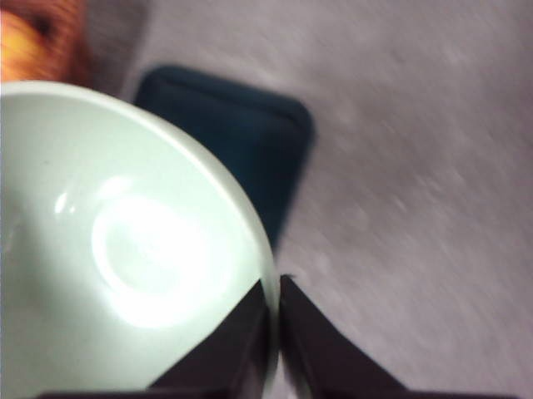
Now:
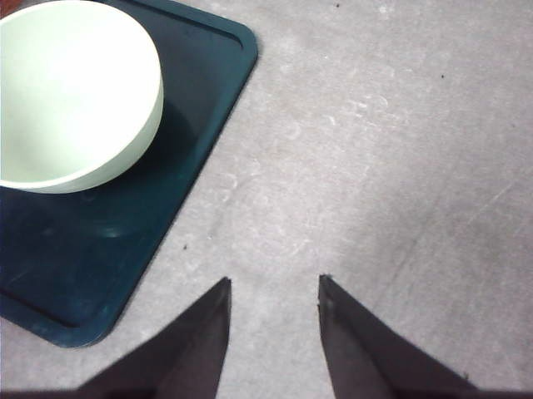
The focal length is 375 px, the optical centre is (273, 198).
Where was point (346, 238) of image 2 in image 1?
[424, 340]
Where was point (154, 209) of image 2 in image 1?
hidden
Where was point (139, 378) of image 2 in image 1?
on the gripper
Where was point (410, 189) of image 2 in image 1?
[494, 287]
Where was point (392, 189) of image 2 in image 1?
[474, 287]
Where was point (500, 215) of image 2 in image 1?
out of view
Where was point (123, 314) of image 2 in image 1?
out of view
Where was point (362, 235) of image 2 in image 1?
[441, 338]
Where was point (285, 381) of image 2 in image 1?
out of view
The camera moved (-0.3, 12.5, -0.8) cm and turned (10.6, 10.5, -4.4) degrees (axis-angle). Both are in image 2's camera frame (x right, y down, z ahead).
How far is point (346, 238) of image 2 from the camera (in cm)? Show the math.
In image 1: (424, 340)
Lens distortion: small
Corrected for the turn = (424, 340) rotated by (-10.6, -10.5, 4.4) degrees = (345, 425)
Disparity in y = 425 - 238 = 187 px
Pixels from centre = 425 - 198 = 227 px
Depth = (focal length * move down - pixels from centre * move ahead) / disparity = (375 * 12.5 - 227 * (-0.8)) / 187 = (4687.5 - (-181.6)) / 187 = 4869.1 / 187 = 26.0 cm
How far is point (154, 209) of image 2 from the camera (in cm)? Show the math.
In image 1: hidden, so can't triangulate
Depth ≈ 26.6 cm
